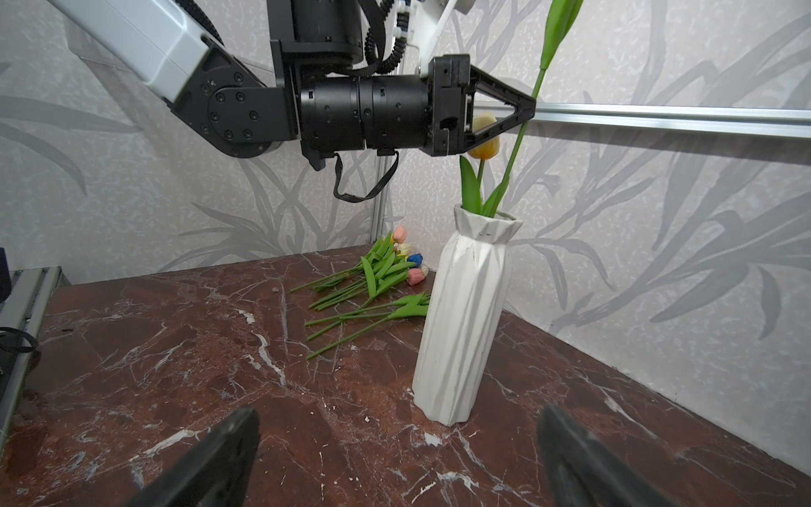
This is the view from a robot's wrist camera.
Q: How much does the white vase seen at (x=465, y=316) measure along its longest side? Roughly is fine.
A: ~9 inches
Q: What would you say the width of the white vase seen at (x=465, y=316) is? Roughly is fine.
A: ~3 inches
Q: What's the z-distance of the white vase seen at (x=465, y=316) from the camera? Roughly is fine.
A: ~12 inches
